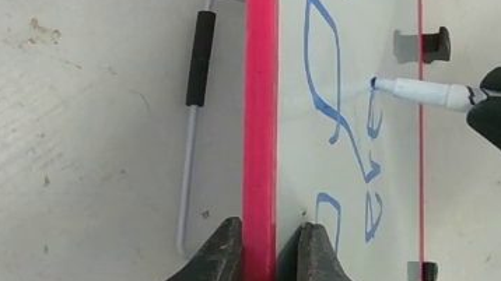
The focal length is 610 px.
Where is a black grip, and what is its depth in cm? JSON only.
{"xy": [203, 27], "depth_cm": 33.7}
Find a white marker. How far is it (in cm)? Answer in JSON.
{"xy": [455, 97], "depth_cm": 22.2}
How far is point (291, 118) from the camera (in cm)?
13.8
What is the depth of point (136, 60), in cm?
32.2
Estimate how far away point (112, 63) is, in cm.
31.6
